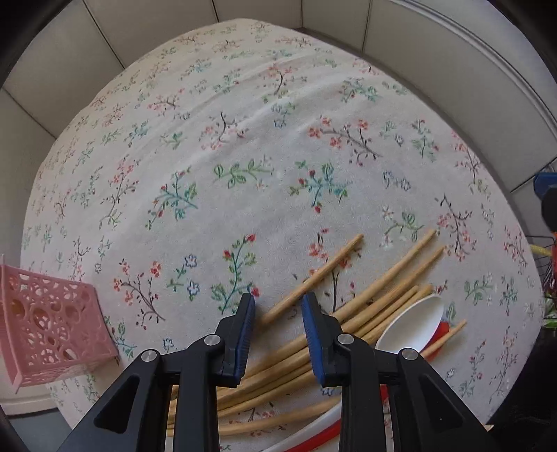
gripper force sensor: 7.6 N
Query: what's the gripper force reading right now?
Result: the gripper force is reading 7.6 N.
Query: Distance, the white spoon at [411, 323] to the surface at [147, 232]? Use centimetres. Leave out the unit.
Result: 19.5
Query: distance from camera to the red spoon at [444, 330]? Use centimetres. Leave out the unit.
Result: 10.5
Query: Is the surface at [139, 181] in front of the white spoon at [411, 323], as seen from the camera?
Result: Nope
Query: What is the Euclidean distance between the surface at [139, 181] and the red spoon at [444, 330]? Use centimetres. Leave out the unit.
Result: 27.6
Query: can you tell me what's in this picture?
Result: a black gripper is over a pale, leaf-patterned surface with several thin wooden sticks, a white spoon and something red on it, and there's a pinkish-red container off to the left.
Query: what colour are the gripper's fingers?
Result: black
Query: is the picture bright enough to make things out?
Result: yes, it's well lit
